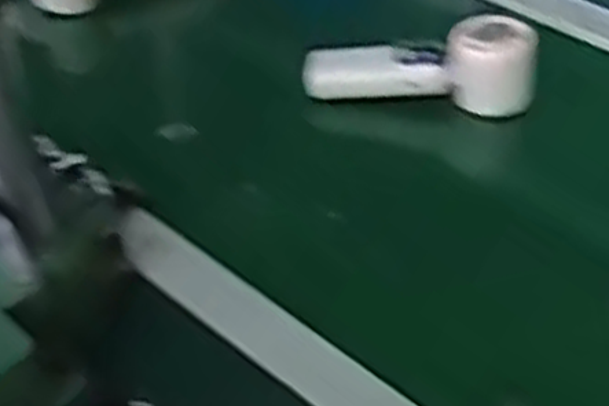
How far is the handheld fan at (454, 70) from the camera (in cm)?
79.2
